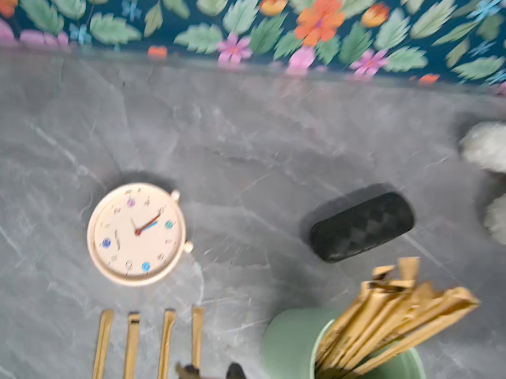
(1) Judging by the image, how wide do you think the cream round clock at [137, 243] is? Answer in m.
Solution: Approx. 0.124 meters
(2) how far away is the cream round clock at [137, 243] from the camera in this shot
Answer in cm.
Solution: Approx. 40.1 centimeters
